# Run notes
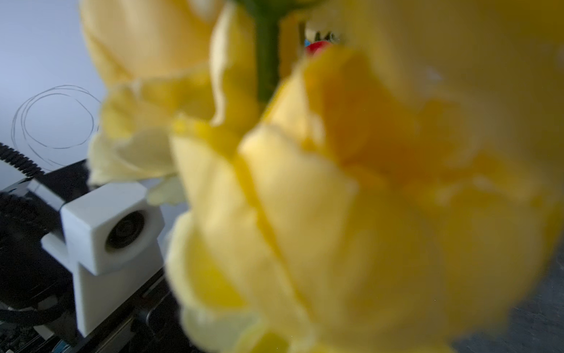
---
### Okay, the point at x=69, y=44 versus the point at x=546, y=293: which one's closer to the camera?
The point at x=546, y=293, it seems.

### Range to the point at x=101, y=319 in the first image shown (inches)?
Its depth is about 5.2 inches.

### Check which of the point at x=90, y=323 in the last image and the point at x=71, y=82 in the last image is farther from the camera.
The point at x=71, y=82 in the last image, by depth.

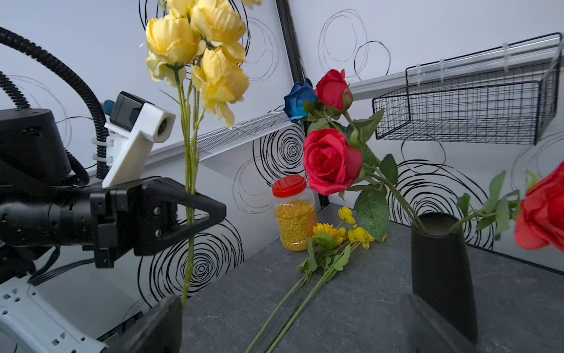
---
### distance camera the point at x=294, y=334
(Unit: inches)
The depth is 20.6 inches.

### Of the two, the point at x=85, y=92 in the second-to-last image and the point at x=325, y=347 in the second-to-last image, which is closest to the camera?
Going with the point at x=325, y=347 in the second-to-last image.

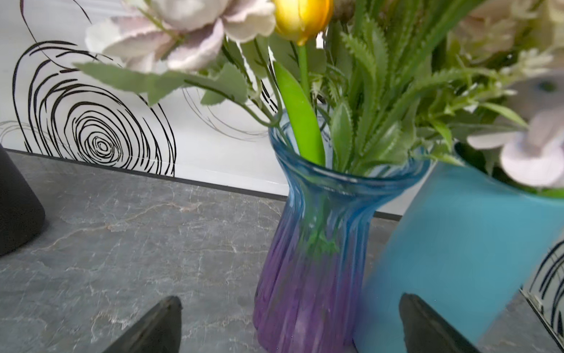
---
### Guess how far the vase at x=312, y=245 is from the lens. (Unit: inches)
7.2 inches from the camera.

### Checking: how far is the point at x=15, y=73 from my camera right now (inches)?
Depth: 17.6 inches.

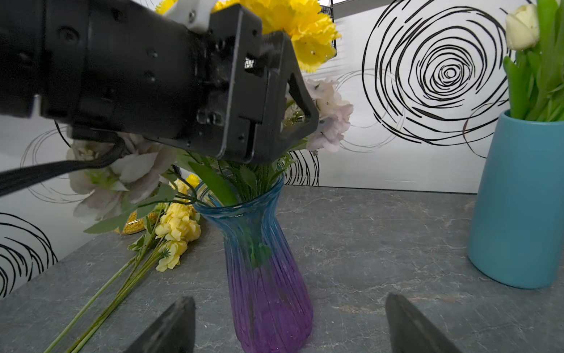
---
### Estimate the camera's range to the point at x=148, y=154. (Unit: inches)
About 6.6 inches from the camera.

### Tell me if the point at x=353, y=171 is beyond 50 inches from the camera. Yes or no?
no

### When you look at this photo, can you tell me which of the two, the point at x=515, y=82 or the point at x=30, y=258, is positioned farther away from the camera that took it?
The point at x=30, y=258 sits farther back.

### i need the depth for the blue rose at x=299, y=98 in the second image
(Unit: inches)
I'd estimate 14.8 inches.

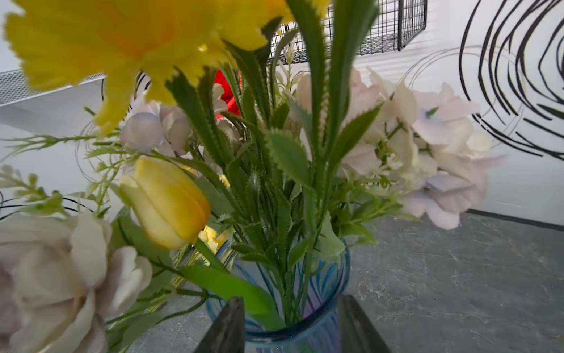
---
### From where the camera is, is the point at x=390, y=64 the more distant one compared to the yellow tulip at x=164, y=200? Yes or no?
yes

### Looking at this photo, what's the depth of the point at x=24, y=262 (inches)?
Somewhere near 3.2 inches.

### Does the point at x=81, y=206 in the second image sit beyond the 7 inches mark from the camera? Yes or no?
yes

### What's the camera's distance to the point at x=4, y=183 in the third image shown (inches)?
It's roughly 11.5 inches from the lens.

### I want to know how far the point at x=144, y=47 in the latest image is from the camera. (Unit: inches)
The depth is 2.9 inches.

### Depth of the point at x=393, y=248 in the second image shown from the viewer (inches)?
26.5 inches or so.

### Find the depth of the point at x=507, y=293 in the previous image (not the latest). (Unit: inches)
12.7 inches or so.

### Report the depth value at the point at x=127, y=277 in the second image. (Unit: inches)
That's 27.3 inches.

